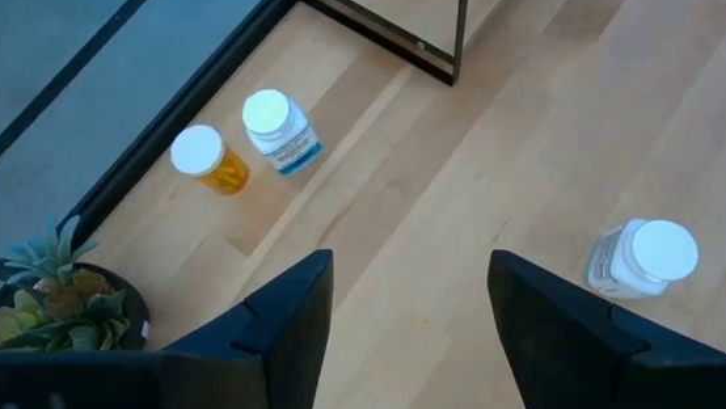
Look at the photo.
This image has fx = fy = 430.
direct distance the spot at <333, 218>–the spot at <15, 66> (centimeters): 187.2
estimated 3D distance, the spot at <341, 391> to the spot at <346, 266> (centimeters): 10.2
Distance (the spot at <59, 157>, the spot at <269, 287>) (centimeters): 174.4
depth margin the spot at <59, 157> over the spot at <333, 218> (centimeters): 108.6
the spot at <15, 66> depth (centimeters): 162.6
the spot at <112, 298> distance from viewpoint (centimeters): 30.8
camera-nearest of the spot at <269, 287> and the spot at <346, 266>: spot at <269, 287>
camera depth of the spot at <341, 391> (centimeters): 34.8
